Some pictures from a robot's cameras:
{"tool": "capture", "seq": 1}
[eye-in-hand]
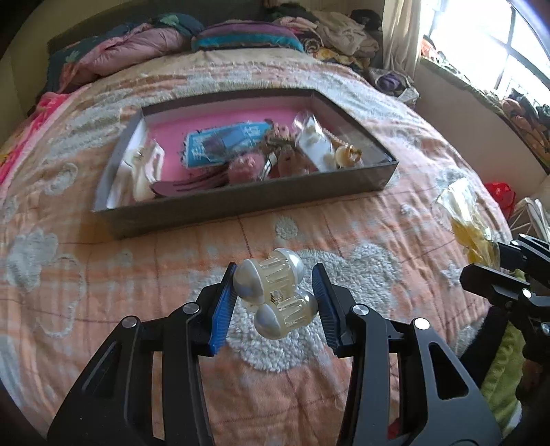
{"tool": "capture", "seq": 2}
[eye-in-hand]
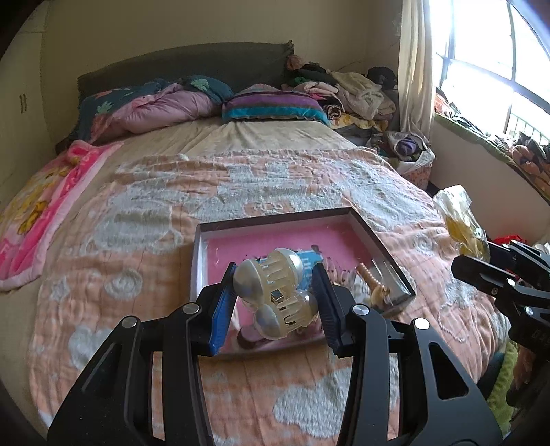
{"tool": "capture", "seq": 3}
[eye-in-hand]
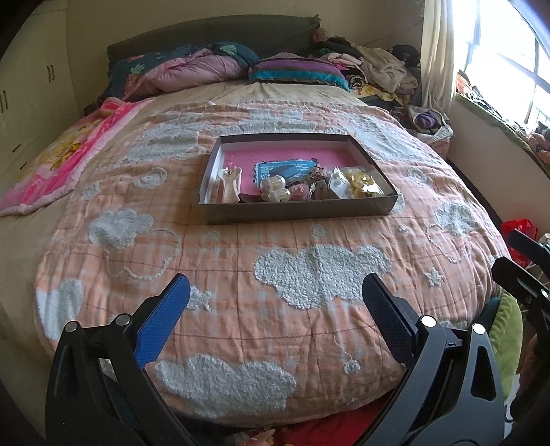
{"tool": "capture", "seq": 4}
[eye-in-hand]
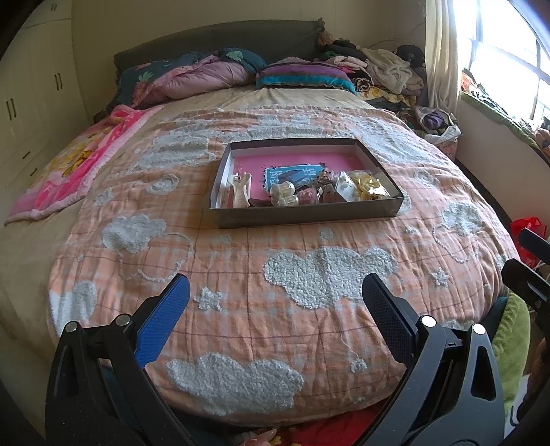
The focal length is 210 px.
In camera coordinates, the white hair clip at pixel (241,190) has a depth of 12.7 inches.
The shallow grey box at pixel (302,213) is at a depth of 11.7 inches.
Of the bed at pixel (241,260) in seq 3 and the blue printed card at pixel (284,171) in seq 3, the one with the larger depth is the blue printed card.
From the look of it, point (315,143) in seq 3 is 17.8 inches from the camera.
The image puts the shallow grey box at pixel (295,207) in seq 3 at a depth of 11.2 inches.
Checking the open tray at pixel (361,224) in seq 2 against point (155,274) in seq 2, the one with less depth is point (155,274) in seq 2.
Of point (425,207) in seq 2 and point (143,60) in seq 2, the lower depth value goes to point (425,207) in seq 2.
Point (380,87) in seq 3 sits 53.5 inches from the camera.
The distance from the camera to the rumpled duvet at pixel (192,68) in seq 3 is 38.8 inches.
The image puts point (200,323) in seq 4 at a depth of 8.3 inches.
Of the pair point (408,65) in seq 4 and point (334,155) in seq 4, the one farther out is point (408,65) in seq 4.
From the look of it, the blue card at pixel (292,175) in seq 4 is 13.6 inches from the camera.
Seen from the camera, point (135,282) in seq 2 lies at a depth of 10.9 inches.
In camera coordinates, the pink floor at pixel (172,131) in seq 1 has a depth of 10.4 inches.
